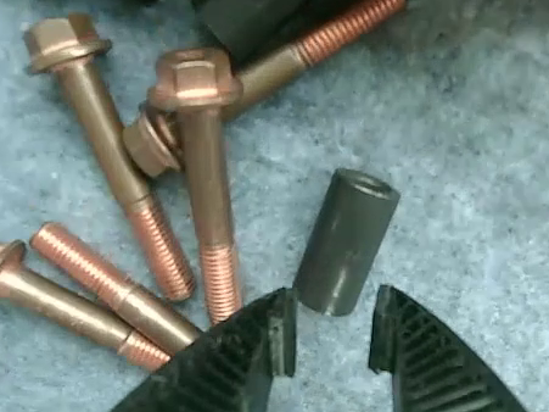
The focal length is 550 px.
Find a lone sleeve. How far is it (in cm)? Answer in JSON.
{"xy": [346, 243], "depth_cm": 13.4}
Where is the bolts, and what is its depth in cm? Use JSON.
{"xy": [206, 177], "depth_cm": 12.9}
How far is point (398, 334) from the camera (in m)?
0.108
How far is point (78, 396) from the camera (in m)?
0.164
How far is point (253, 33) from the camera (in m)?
0.125
